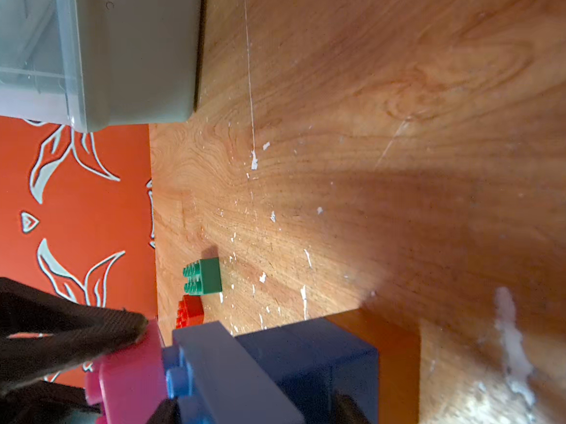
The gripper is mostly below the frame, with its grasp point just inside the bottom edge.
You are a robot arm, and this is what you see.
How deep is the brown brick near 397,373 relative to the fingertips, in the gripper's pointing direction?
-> 0.6 inches
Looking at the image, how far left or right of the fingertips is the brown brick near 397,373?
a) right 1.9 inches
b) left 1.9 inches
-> a
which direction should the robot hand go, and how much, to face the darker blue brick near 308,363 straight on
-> Right 0.6 inches; up 0.4 inches
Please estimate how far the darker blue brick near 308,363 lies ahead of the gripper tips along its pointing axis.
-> 0.4 inches
